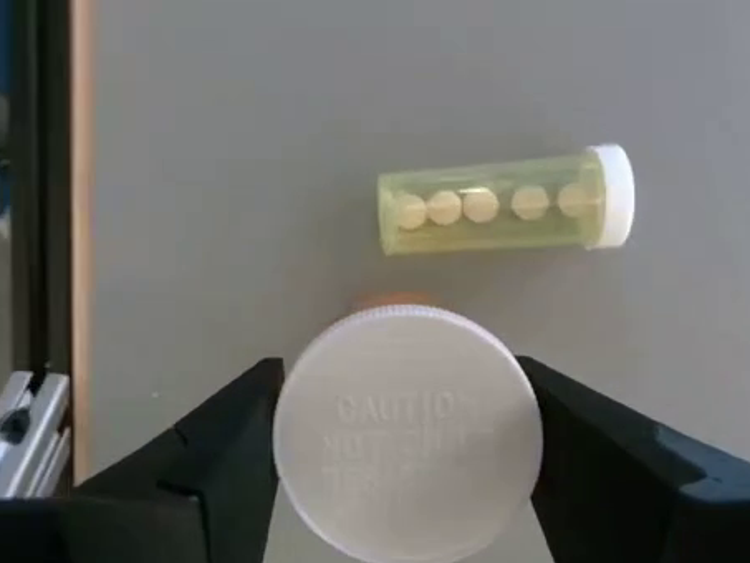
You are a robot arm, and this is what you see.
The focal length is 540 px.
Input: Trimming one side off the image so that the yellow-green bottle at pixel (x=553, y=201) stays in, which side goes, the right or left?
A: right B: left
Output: B
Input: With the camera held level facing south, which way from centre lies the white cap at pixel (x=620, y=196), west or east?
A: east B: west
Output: B
